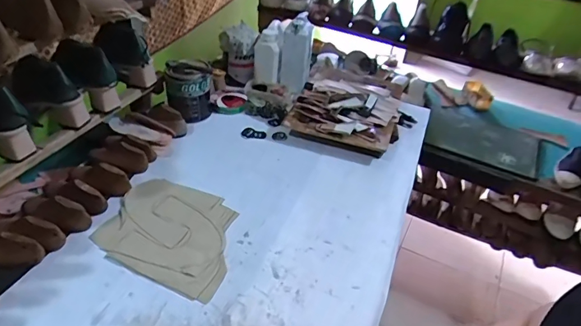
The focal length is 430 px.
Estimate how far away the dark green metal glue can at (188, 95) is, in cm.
108.8
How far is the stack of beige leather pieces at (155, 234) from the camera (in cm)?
81.7
